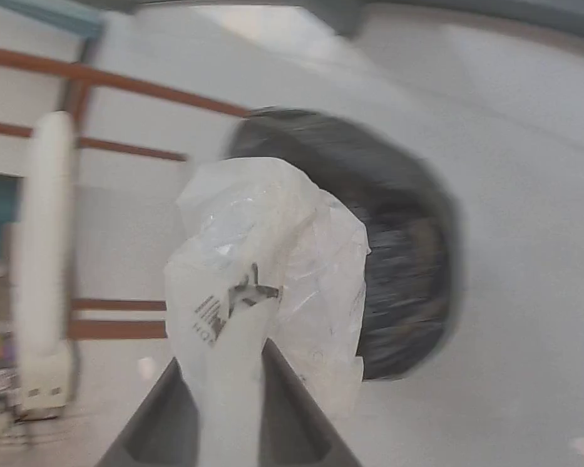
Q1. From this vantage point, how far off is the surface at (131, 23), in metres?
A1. 1.098 metres or so.

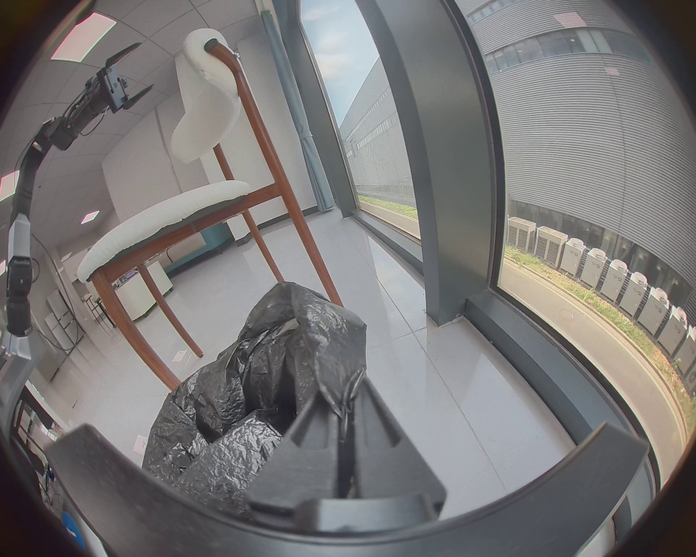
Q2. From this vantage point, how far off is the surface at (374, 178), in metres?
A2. 1.002 metres or so.

